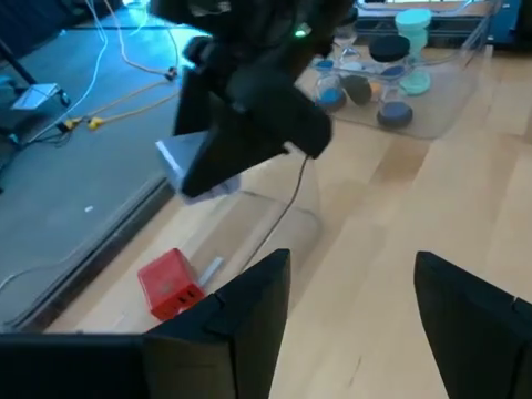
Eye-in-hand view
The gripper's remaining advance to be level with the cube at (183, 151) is 17.6 centimetres.
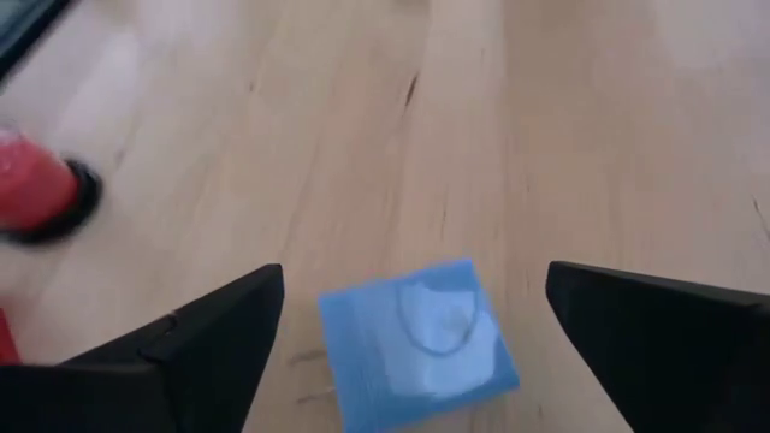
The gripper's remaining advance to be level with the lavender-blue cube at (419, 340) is 0.6 centimetres.
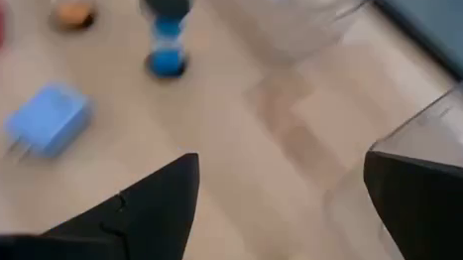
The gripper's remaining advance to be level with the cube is 16.7 centimetres.
